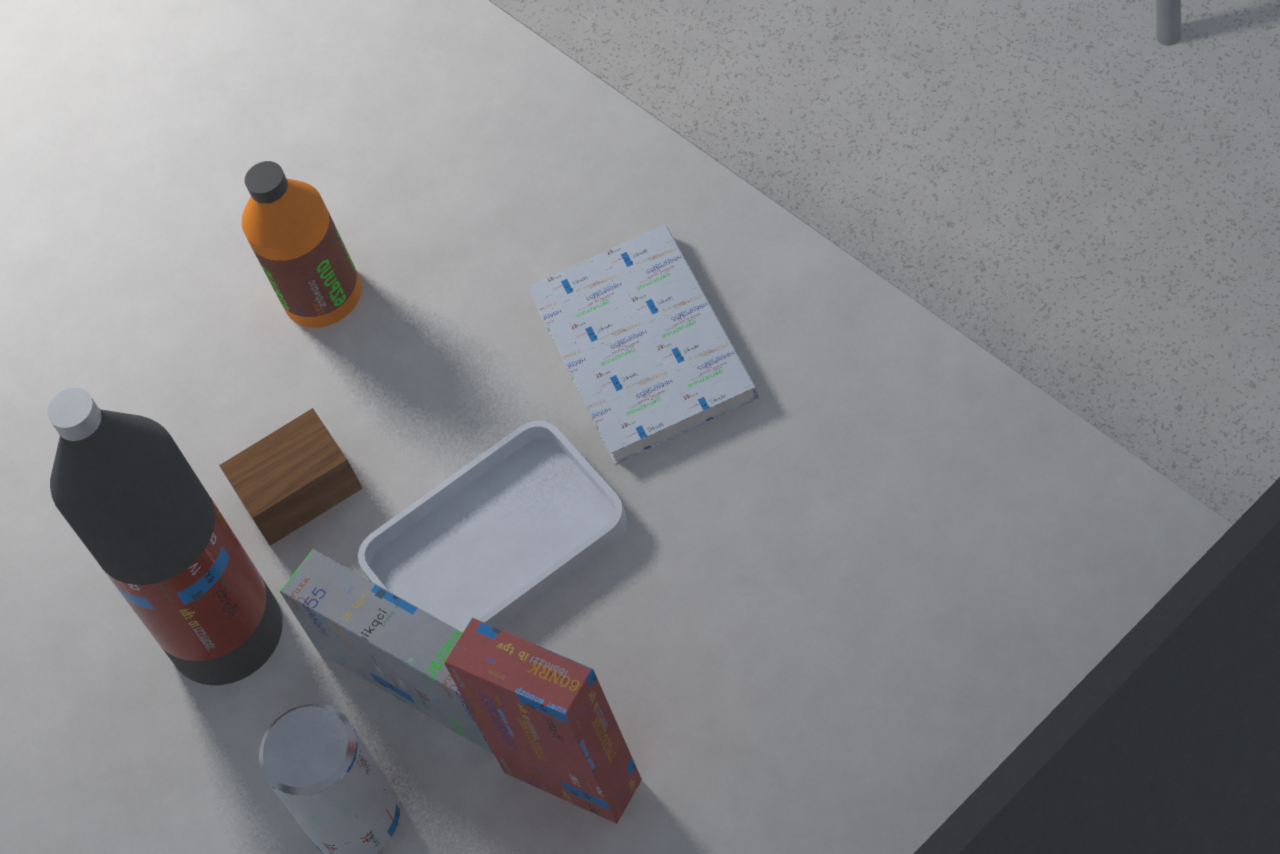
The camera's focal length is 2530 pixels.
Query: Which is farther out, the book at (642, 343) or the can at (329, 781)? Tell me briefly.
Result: I'd go with the book.
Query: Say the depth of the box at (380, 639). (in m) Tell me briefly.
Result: 1.72 meters or so.
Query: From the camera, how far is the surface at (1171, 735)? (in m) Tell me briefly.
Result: The camera is 1.67 meters from the surface at (1171, 735).
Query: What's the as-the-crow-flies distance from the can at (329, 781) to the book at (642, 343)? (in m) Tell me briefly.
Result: I get 0.45 meters.
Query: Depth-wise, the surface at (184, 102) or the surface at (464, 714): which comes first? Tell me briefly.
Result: Pretty sure it's the surface at (464, 714).
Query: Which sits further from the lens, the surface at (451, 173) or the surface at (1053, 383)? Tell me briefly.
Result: That would be the surface at (1053, 383).
